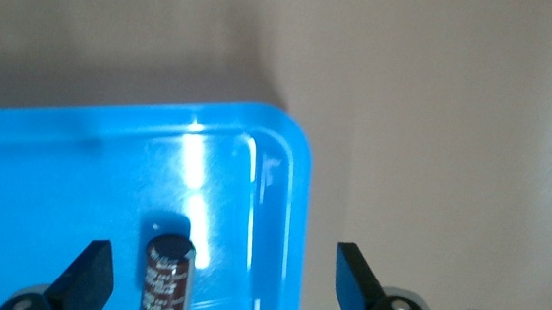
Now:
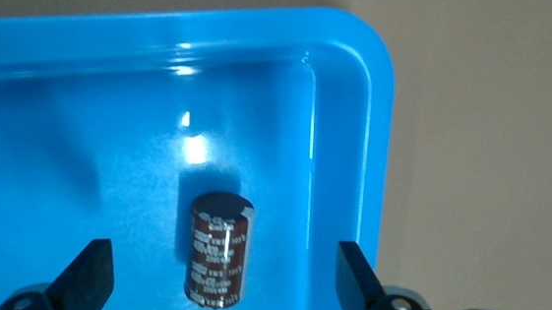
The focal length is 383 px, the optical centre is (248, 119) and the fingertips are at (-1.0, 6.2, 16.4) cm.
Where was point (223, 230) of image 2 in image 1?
[168, 268]
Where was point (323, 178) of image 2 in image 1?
[259, 229]
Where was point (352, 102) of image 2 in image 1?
[280, 174]
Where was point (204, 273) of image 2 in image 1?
[152, 301]
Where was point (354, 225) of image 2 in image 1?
[280, 273]
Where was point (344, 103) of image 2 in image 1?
[275, 174]
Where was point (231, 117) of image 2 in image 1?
[185, 176]
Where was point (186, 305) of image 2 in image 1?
out of view
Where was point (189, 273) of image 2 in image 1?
[142, 300]
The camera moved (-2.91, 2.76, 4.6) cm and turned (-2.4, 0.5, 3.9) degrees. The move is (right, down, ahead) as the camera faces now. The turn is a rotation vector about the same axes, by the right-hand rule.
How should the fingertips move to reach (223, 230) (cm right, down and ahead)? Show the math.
In image 1: (168, 268)
Lens distortion: small
Corrected for the turn = (168, 268) rotated by (2.4, -0.5, -3.9) degrees = (175, 255)
Disparity in x = 175 - 223 = -48 px
Pixels from centre = 175 - 248 = -73 px
Depth = (focal length * move right - pixels from centre * move ahead) / disparity = (383 * (-2.91) - (-73) * 4.6) / (-48) = (-1114.53 - (-335.8)) / (-48) = -778.73 / (-48) = 16.2 cm
Right of the camera = (x - centre x) * depth / focal length = (223 - 248) * 16.2 / 383 = -1.1 cm
Down from the camera = (y - centre y) * depth / focal length = (230 - 119) * 16.2 / 383 = 4.7 cm
From the fingertips = (right, down, depth) - fingertips = (-1.1, 4.7, 16.2) - (-1.0, 6.2, 16.4) = (-0.1, -1.5, -0.2) cm
Between the fingers? maybe
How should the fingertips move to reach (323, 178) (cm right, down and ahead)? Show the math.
In image 1: (259, 229)
Lens distortion: small
Corrected for the turn = (259, 229) rotated by (2.4, -0.5, -3.9) degrees = (262, 211)
Disparity in x = 262 - 323 = -61 px
Pixels from centre = 262 - 248 = 14 px
Depth = (focal length * move right - pixels from centre * move ahead) / disparity = (383 * (-2.91) - 14 * 4.6) / (-61) = (-1114.53 - 64.4) / (-61) = -1178.93 / (-61) = 19.3 cm
Right of the camera = (x - centre x) * depth / focal length = (323 - 248) * 19.3 / 383 = 3.8 cm
Down from the camera = (y - centre y) * depth / focal length = (178 - 119) * 19.3 / 383 = 3.0 cm
From the fingertips = (right, down, depth) - fingertips = (3.8, 3.0, 19.3) - (-1.0, 6.2, 16.4) = (4.8, -3.2, 2.9) cm
Between the fingers? no
